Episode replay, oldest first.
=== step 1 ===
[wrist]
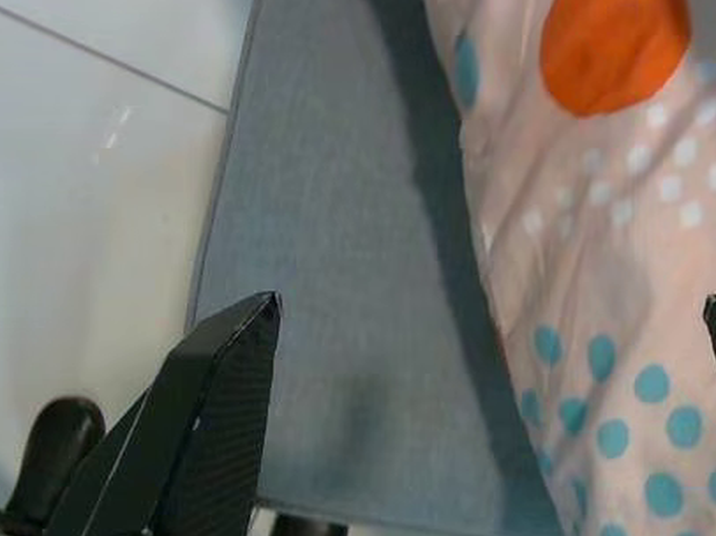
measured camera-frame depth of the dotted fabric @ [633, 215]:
21.4 centimetres.
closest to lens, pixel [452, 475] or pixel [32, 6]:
Pixel [452, 475].
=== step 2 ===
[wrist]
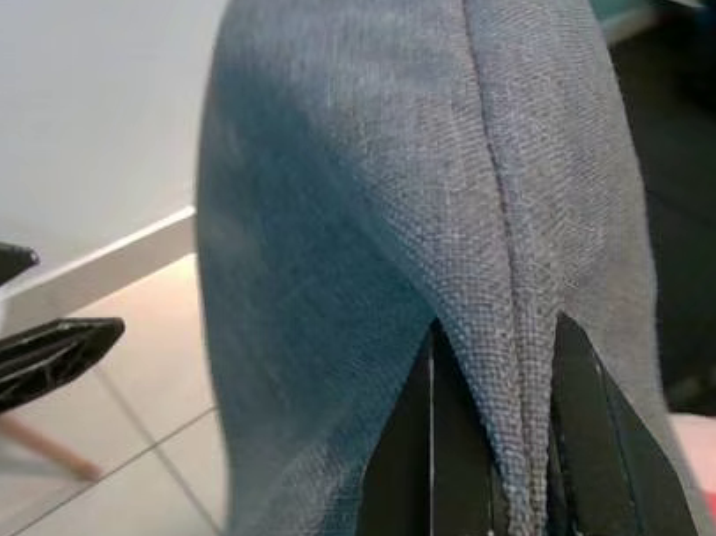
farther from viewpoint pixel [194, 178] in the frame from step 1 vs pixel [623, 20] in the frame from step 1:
Pixel [194, 178] in the frame from step 1.
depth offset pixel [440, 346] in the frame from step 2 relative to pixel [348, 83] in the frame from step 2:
-4.2 centimetres.
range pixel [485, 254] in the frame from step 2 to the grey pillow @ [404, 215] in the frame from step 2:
1.4 centimetres.
